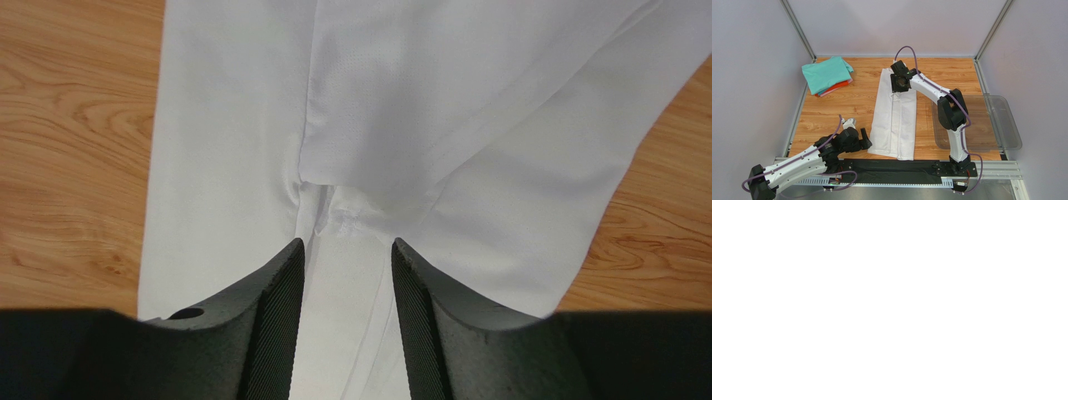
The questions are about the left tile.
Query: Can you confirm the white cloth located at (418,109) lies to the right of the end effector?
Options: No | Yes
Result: Yes
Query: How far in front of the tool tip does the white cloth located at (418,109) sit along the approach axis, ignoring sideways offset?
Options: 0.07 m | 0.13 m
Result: 0.07 m
